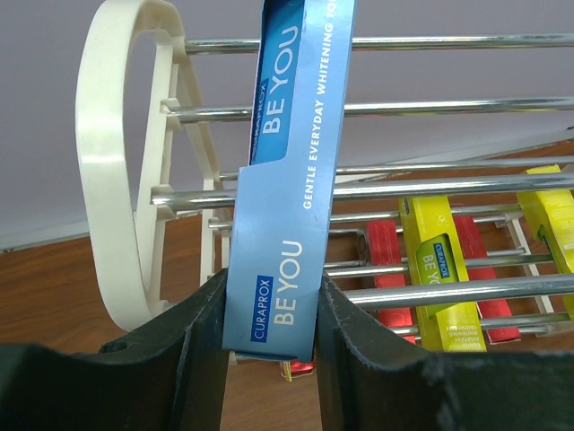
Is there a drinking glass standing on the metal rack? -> No, there is not.
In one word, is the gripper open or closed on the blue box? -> Closed
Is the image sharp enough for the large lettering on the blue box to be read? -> Yes, the large lettering on the blue box is clearly legible.
camera to the light blue toothpaste box @ (291, 171) distance pls
(Unit: inches) Leave out the unit. -> 4.9
Estimate the camera's range to the point at (49, 214). (Unit: inches) Leave out the unit. -> 20.7
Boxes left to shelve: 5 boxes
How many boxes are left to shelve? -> There are 5 boxes left to shelve.
